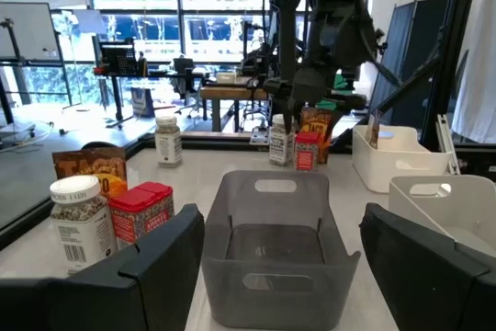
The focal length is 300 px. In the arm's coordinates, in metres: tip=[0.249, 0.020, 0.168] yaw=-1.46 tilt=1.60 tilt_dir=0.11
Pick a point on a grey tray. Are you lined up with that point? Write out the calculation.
Grey tray: at (274, 233)
Spot straight below the gripper: below the image
Error right in the image ≈ 0.019 m
Error up in the image ≈ 0.288 m
Image right, in the arm's axes = (cos(yaw), sin(yaw)) = (cos(-1.46), sin(-1.46)) = (0.111, -0.994)
Image up, in the arm's axes = (-sin(yaw), cos(yaw)) = (0.994, 0.111)
Move = error right · image right + error up · image up = 0.019 · (0.111, -0.994) + 0.288 · (0.994, 0.111) = (0.288, 0.013) m
New position = tip + move = (0.249, 0.020) + (0.288, 0.013) = (0.537, 0.033) m
Length of the move = √(0.288² + 0.013²) = 0.288 m
Lined up (within 0.02 m)? 0.288 ≥ 0.02, so no
